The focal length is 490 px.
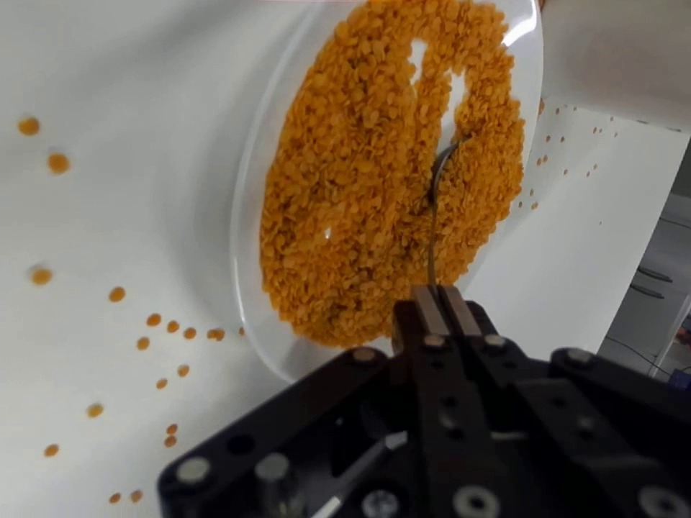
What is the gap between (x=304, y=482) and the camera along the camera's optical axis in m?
0.098

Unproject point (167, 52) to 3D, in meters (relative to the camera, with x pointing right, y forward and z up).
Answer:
(-0.045, 0.124, 0.052)

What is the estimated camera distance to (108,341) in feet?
0.479

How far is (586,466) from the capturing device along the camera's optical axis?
7.8 centimetres

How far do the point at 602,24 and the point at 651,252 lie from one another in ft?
7.373

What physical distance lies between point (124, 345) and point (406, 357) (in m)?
0.088

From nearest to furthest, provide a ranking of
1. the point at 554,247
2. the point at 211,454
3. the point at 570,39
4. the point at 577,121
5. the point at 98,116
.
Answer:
the point at 211,454
the point at 98,116
the point at 570,39
the point at 577,121
the point at 554,247

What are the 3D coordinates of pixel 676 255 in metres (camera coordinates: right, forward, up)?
(1.367, 2.060, 0.013)

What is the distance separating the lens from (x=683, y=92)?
219 mm

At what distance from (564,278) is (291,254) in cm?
39.2

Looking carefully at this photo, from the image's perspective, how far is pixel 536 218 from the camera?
1.197 feet

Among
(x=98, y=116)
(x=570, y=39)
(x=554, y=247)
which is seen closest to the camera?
(x=98, y=116)

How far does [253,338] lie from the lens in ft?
0.582

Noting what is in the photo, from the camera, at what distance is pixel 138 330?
152mm

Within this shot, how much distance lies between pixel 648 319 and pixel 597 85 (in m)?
2.432

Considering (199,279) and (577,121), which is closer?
(199,279)

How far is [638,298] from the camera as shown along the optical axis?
228.4cm

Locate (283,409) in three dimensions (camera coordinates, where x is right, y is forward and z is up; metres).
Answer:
(-0.013, 0.100, -0.031)

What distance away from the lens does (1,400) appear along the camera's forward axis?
13.0 centimetres

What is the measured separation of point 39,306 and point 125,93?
5.9 cm

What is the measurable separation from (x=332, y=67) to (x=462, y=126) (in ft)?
0.271

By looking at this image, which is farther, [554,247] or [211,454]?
[554,247]

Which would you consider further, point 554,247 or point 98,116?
point 554,247
